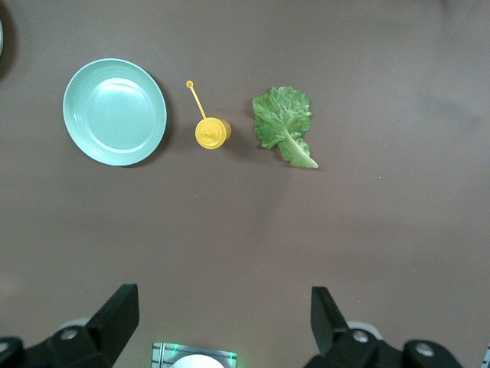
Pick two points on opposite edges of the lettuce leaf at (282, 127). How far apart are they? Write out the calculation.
Actual span ≈ 14.1 cm
Edges: (278, 87), (287, 161)
Span in the image = √((287 - 278)² + (161 - 87)²) = 75 px
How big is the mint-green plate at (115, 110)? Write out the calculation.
Actual span ≈ 19.8 cm
Edges: (114, 59), (114, 165)
Span in the image = 165 - 59 = 106 px
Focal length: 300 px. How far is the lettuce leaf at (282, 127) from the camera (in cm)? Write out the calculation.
Distance from the camera = focal length · actual span / span in the image = 300 · 14.1 / 75 = 56.4 cm
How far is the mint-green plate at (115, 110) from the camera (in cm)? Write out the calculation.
Distance from the camera = focal length · actual span / span in the image = 300 · 19.8 / 106 = 56.0 cm
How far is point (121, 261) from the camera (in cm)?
64.6
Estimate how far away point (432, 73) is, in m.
0.564
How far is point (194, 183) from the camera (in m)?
0.610
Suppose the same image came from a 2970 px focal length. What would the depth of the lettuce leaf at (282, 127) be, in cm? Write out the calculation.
Distance from the camera = focal length · actual span / span in the image = 2970 · 14.1 / 75 = 558.4 cm
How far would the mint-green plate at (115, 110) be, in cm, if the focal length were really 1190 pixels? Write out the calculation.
Distance from the camera = focal length · actual span / span in the image = 1190 · 19.8 / 106 = 222.3 cm
